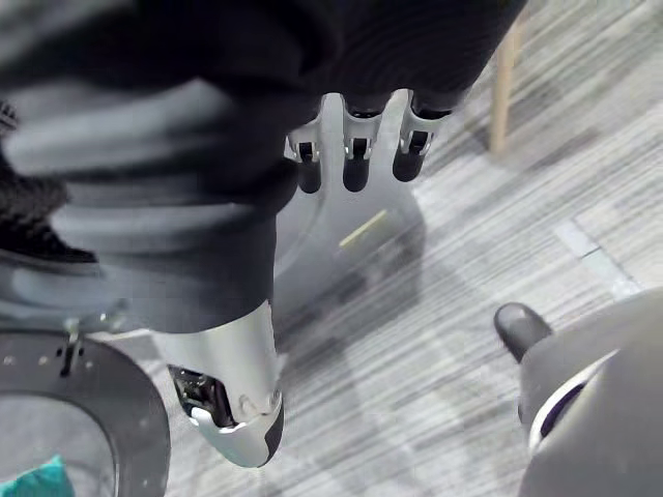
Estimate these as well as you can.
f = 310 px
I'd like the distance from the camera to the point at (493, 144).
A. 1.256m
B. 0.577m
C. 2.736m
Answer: B
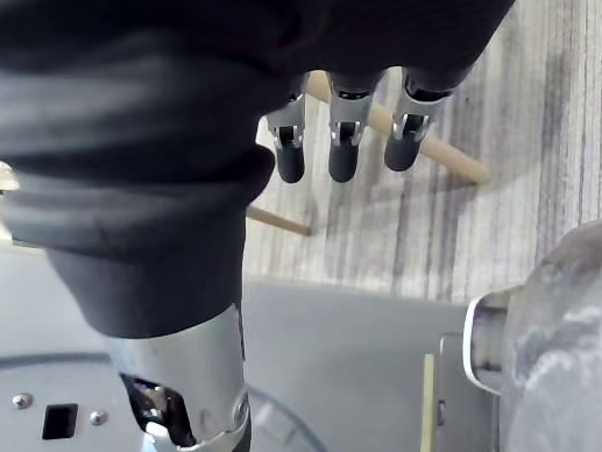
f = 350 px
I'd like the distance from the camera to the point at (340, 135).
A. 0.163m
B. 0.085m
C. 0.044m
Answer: A
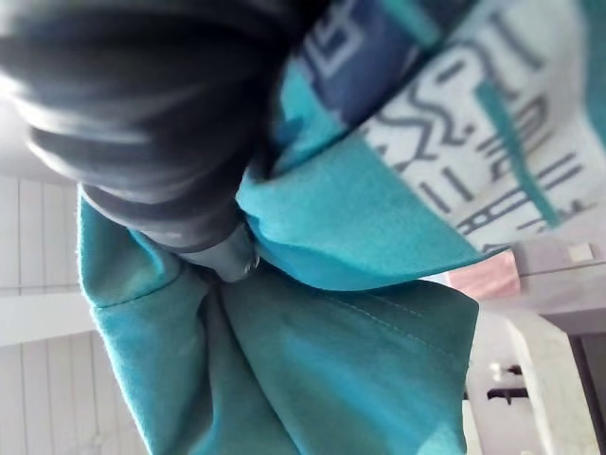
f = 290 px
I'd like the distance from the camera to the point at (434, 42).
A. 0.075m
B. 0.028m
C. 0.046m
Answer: A
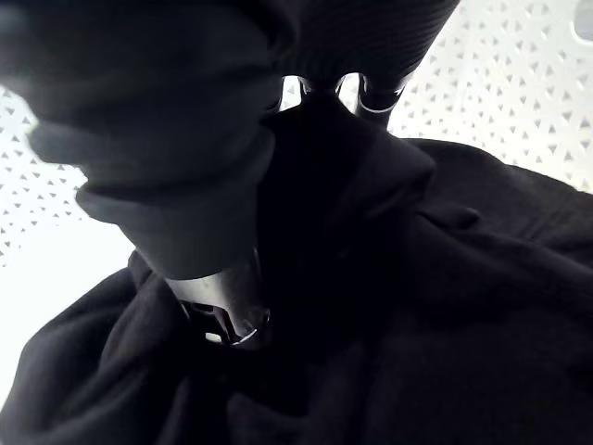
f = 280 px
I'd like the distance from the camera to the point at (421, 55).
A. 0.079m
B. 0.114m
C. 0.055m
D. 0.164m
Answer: A
